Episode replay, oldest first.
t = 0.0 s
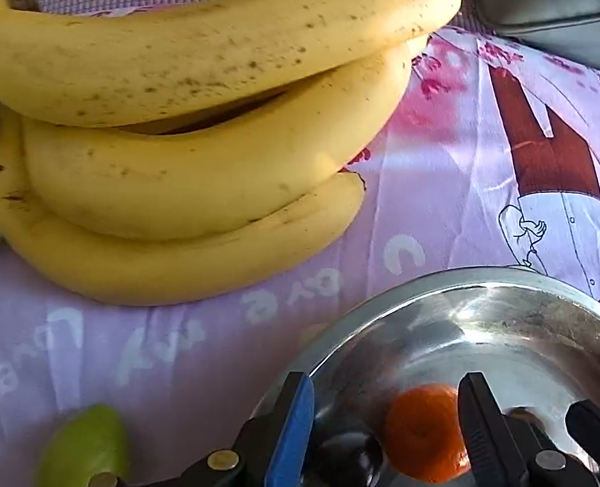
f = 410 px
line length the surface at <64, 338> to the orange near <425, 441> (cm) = 15.4
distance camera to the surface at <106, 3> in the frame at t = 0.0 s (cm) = 25.4
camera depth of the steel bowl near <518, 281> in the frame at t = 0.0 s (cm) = 15.2
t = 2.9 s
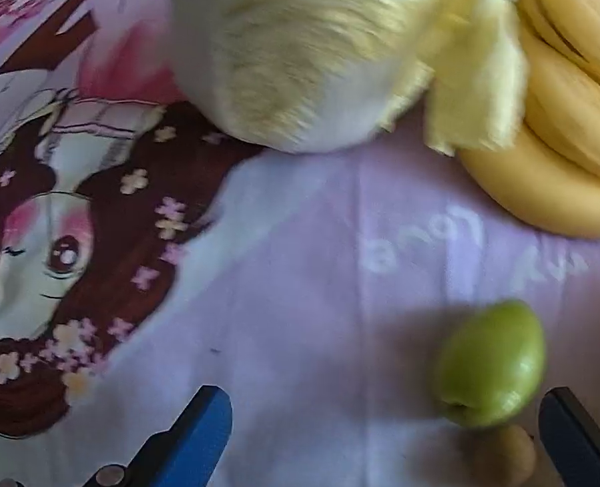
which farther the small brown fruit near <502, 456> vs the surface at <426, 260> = surface at <426, 260>
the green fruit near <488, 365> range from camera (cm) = 11.5
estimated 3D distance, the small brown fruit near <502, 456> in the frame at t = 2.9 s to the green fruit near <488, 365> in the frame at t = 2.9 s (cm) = 3.6
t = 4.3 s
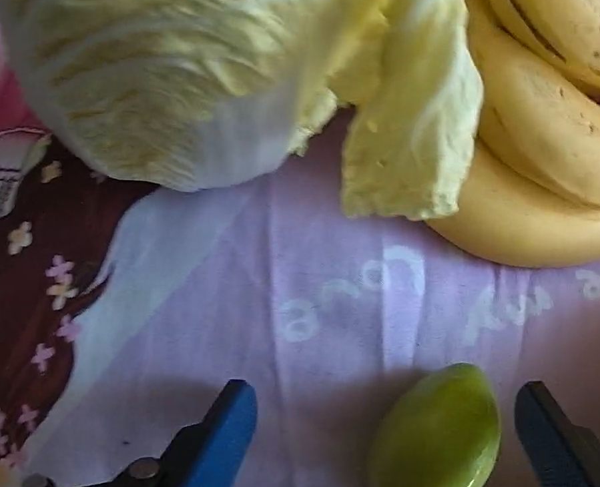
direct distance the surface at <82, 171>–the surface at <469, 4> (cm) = 15.2
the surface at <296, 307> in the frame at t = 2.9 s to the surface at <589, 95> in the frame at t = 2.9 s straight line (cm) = 14.3
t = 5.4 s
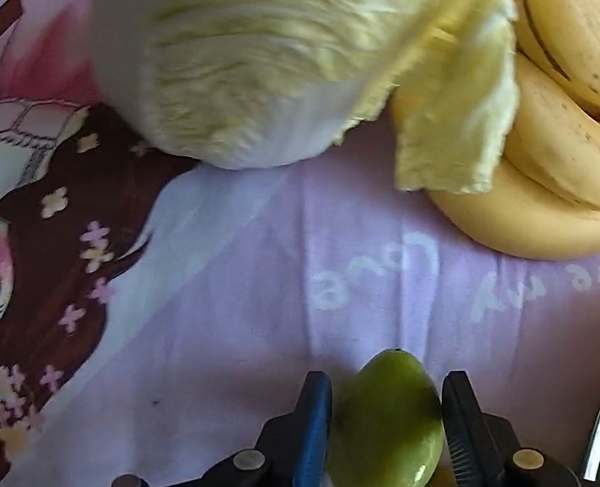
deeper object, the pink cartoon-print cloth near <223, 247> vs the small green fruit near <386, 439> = pink cartoon-print cloth
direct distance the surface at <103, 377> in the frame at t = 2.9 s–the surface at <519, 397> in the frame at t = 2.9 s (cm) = 15.9
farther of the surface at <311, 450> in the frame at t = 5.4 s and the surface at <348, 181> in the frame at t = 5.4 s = surface at <348, 181> in the frame at t = 5.4 s
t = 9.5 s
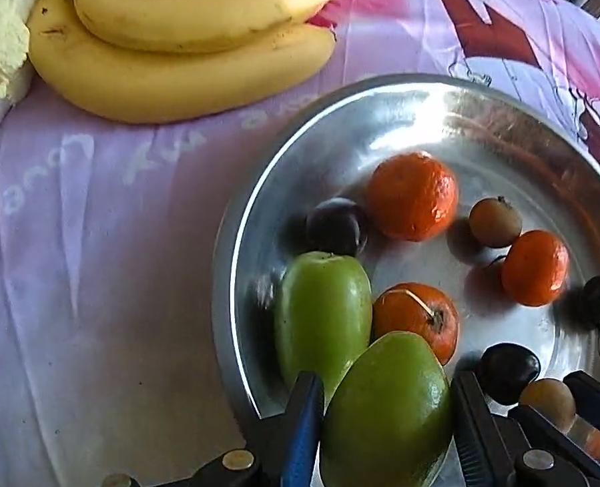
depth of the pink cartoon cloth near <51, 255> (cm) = 15.6
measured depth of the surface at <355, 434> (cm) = 9.4
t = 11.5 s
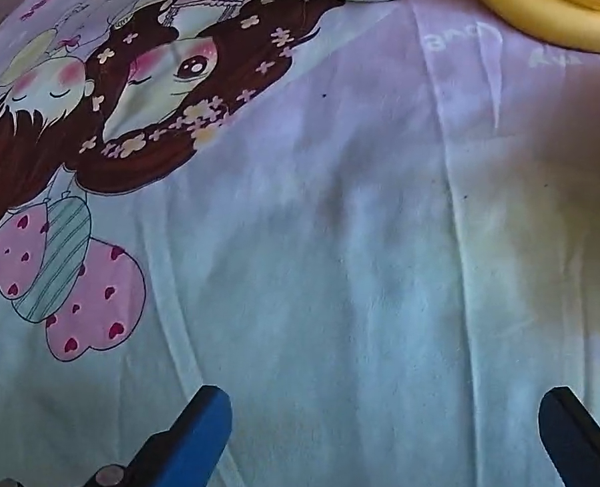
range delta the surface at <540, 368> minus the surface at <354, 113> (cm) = -6.3
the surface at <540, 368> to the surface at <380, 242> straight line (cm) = 8.5
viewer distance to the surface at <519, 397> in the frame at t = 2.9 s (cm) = 11.4
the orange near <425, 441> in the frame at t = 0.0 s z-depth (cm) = 12.8
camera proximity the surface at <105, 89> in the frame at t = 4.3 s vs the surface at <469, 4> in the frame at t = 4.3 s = surface at <105, 89> in the frame at t = 4.3 s
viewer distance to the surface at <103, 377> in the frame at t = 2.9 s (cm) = 14.9
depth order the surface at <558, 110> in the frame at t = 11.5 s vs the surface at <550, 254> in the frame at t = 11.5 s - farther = surface at <558, 110> in the frame at t = 11.5 s
